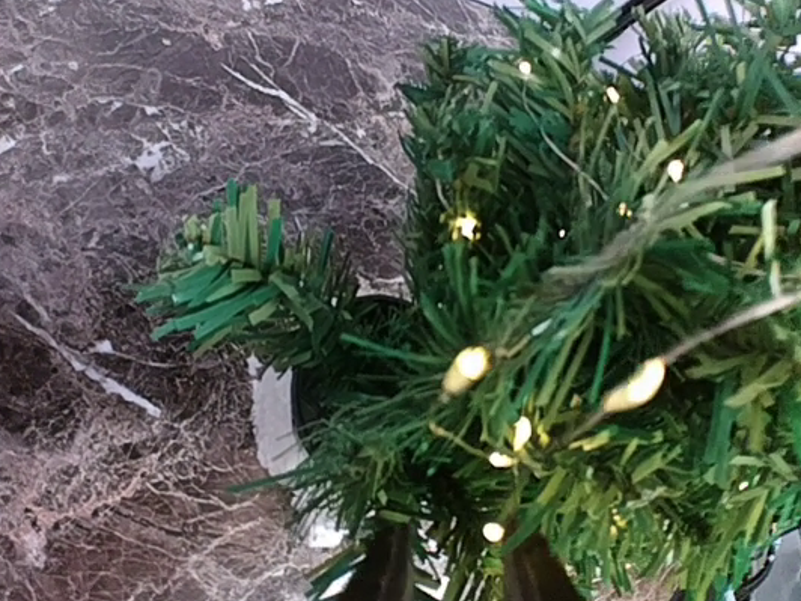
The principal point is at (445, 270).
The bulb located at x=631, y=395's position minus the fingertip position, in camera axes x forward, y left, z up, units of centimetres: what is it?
(-0.7, -3.0, 3.2)
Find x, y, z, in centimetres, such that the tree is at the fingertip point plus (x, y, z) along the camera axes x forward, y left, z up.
(-0.4, -3.7, 4.3)
